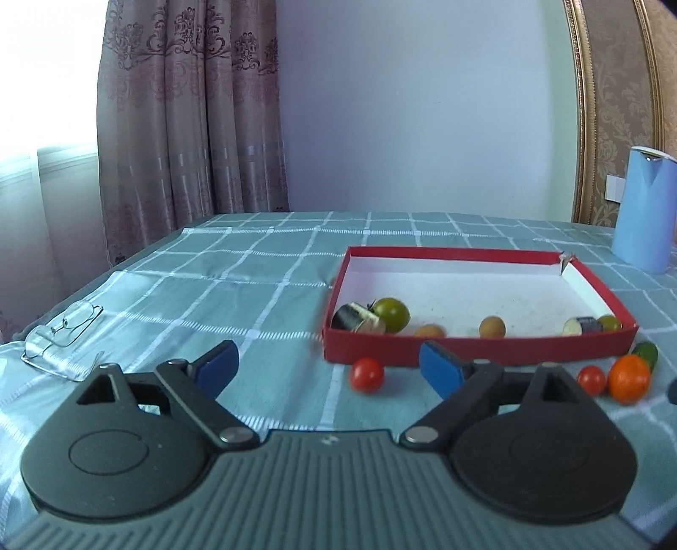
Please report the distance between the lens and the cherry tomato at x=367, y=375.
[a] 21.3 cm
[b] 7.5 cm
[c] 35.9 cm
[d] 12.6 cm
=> a
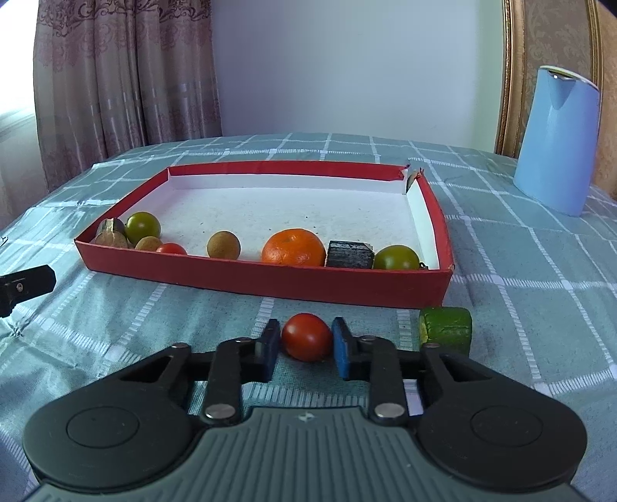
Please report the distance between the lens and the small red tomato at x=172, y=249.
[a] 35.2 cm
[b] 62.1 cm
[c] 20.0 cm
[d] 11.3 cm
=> c
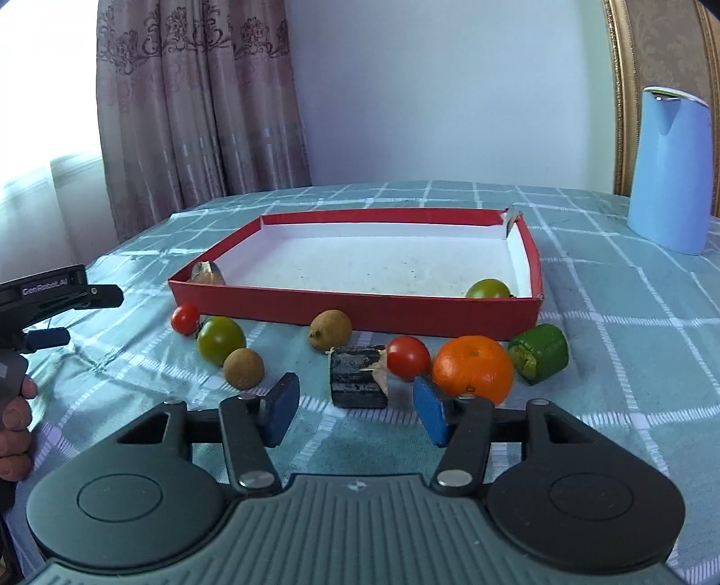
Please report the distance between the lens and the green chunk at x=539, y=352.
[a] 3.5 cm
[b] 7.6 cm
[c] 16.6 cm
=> c
